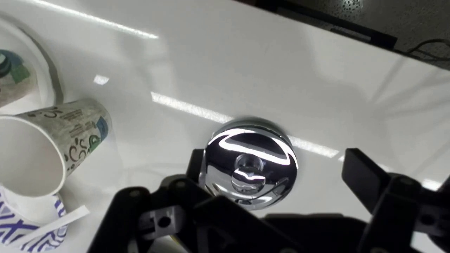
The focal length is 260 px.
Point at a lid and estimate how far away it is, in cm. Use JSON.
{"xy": [250, 169], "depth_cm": 33.5}
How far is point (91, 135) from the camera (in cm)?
30.0
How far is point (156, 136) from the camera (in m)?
0.354
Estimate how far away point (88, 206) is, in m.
0.412
